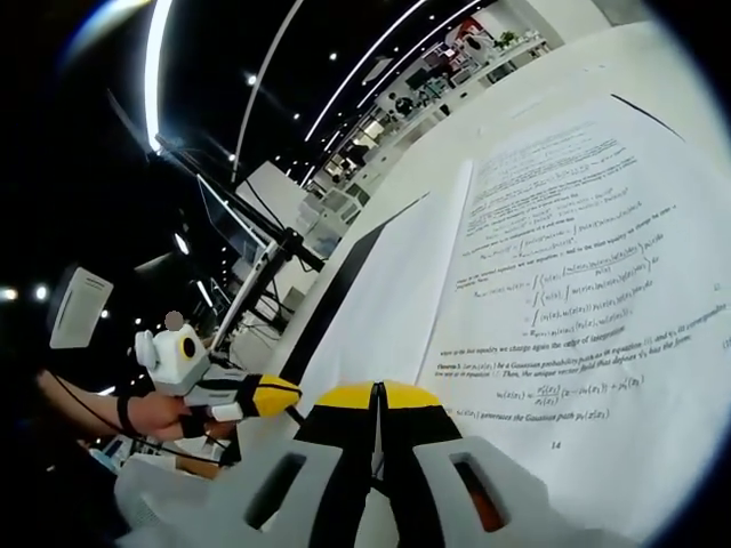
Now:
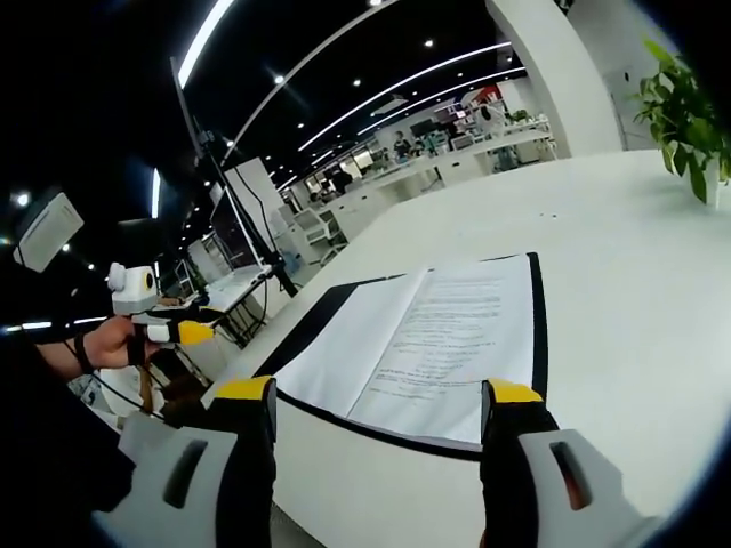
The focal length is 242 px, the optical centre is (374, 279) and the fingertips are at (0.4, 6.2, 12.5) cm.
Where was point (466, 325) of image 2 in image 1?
[593, 197]
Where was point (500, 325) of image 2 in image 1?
[654, 171]
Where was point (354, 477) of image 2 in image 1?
out of view
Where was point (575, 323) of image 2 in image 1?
out of view
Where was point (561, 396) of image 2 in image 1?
out of view
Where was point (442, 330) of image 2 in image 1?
[550, 222]
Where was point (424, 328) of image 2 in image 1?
[510, 231]
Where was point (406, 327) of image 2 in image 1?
[470, 243]
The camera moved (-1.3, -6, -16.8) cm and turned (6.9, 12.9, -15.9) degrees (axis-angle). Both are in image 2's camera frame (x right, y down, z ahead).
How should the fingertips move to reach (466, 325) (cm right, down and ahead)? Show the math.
Match in image 1: (593, 197)
Lens distortion: too large to triangulate
Estimated depth ≈ 28.0 cm
Right of the camera ≈ 11.4 cm
Down from the camera ≈ 5.8 cm
Offset = (right, down, depth) - fingertips = (11.4, 5.8, 28.0) - (0.4, 6.2, 12.5) = (11.0, -0.4, 15.5) cm
Between the fingers? no
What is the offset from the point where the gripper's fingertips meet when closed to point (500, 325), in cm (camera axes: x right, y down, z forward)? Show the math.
Match in image 1: (654, 171)
Lens distortion: too large to triangulate
Estimated depth ≈ 24.9 cm
Right of the camera ≈ 14.6 cm
Down from the camera ≈ 5.4 cm
Offset = (right, down, depth) - fingertips = (14.6, 5.4, 24.9) - (0.4, 6.2, 12.5) = (14.2, -0.8, 12.4) cm
Between the fingers? no
